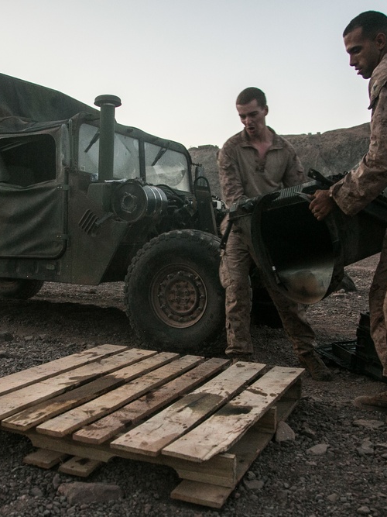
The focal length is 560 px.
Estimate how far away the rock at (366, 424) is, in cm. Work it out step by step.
Endpoints: (352, 423), (383, 425)
Physical size ~ 15.3 cm
Apparent size = sqrt((383 - 352)**2 + (425 - 423)**2) = 31 px
Depth = focal length * physical size / apparent size = 560 * 15.3 / 31 = 276.4 cm
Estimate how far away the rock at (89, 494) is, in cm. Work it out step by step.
Endpoints: (59, 493), (121, 493)
Physical size ~ 22.1 cm
Apparent size = 121 - 59 = 62 px
Depth = focal length * physical size / apparent size = 560 * 22.1 / 62 = 199.6 cm
